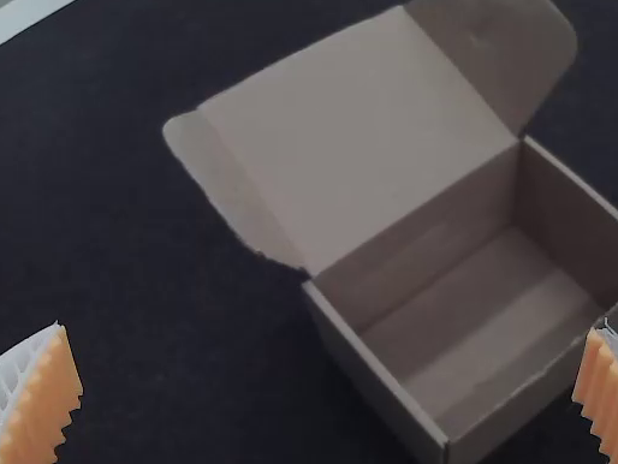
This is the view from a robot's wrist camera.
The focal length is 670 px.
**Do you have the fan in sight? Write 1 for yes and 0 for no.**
0

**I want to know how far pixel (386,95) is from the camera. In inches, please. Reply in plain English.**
From where the picture was taken, pixel (386,95) is about 16.1 inches away.

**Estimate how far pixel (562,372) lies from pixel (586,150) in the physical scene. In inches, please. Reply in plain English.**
The distance separating pixel (586,150) and pixel (562,372) is roughly 9.4 inches.

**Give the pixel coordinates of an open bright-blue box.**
No open bright-blue box in view, so I can't say.

